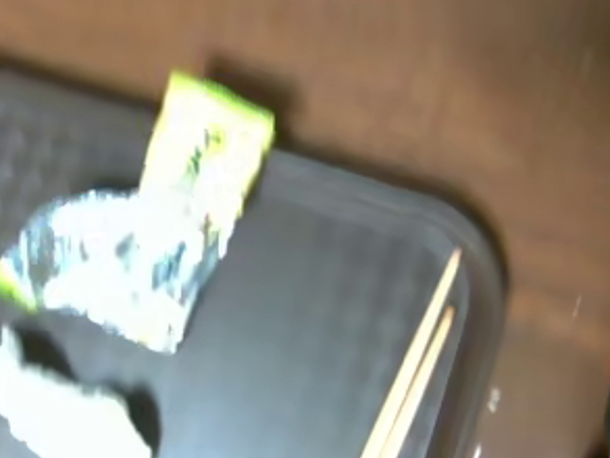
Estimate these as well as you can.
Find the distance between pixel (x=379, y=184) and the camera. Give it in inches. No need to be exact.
13 inches.

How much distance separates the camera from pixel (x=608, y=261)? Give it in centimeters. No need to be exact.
33 centimeters.

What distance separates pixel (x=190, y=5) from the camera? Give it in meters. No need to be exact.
0.35 meters.

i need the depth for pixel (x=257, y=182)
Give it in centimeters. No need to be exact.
34 centimeters.

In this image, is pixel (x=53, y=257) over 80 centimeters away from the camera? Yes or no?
No.

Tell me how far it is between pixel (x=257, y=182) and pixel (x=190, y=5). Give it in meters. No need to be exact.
0.10 meters.

